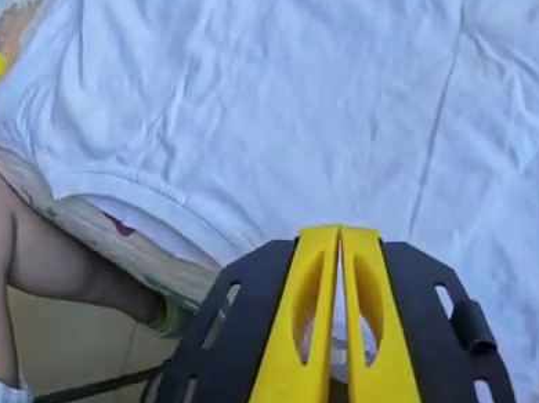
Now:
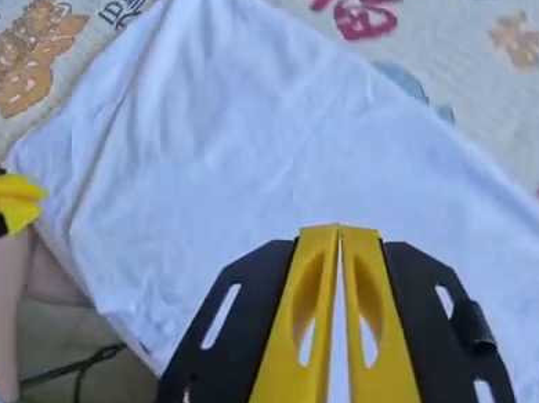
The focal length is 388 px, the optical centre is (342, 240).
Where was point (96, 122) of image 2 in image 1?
[54, 43]
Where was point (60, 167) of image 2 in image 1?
[28, 100]
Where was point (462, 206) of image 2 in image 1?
out of view
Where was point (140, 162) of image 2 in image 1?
[94, 52]
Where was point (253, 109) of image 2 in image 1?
out of view
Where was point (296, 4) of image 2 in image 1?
out of view
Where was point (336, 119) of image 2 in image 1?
out of view
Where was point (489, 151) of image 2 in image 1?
out of view
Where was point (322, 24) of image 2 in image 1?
out of view
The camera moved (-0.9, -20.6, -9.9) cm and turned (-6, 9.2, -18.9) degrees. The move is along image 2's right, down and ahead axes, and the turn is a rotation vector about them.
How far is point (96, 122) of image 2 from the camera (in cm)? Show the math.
In image 1: (54, 43)
Lens distortion: too large to triangulate
Depth by eye: about 34.5 cm
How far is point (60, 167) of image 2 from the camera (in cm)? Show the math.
In image 1: (28, 100)
Lens distortion: too large to triangulate
Depth by eye: about 33.8 cm
